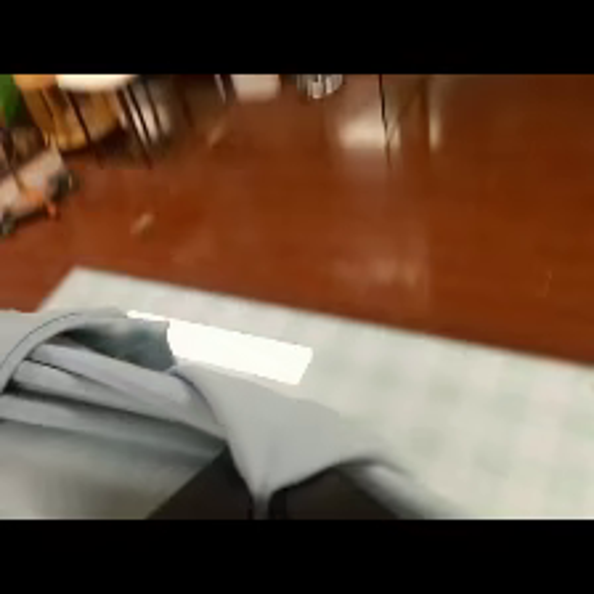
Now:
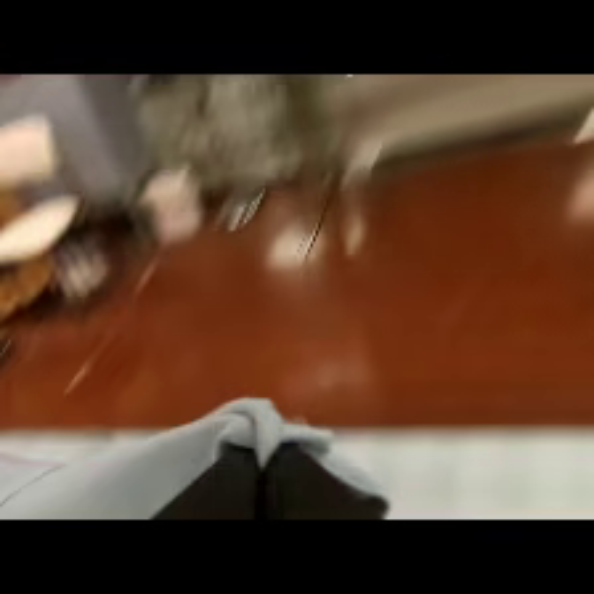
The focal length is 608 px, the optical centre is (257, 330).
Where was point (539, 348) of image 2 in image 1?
out of view
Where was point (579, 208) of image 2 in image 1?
out of view
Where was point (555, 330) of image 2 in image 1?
out of view
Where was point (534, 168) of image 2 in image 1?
out of view
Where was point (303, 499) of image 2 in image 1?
on the gripper
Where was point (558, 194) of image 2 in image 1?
out of view
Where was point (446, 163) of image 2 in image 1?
out of view
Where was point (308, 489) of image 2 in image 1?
on the gripper
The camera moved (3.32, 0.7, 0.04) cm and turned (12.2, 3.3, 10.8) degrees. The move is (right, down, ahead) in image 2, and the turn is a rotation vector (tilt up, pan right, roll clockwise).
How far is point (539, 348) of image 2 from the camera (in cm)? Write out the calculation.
Same point in image 1: out of view, so can't triangulate
Estimated depth ≈ 82.7 cm
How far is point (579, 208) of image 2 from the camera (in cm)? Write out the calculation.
Same point in image 1: out of view, so can't triangulate
Estimated depth ≈ 103.6 cm
